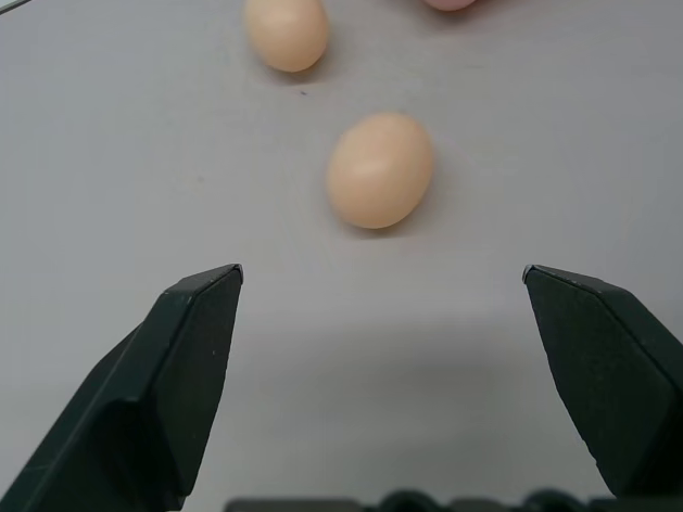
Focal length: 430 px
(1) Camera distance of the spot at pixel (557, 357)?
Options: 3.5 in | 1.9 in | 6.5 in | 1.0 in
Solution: 3.5 in
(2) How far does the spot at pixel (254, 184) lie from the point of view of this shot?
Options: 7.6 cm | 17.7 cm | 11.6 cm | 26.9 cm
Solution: 17.7 cm
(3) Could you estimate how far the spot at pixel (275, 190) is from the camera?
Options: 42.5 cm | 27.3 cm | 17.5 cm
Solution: 17.5 cm
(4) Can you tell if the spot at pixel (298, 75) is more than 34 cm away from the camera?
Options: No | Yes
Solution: No
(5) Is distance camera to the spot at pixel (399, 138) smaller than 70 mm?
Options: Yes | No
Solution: No
